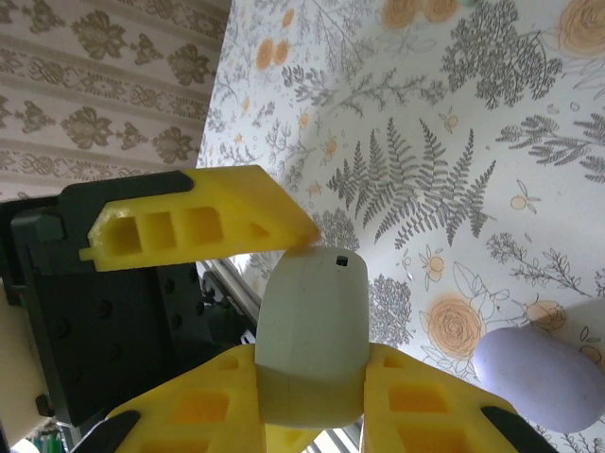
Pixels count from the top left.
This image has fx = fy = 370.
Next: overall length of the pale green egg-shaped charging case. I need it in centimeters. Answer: Around 4.5 centimetres
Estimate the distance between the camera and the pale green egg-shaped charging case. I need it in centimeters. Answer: Around 8.3 centimetres
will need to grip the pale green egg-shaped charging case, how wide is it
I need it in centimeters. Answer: Around 2.6 centimetres
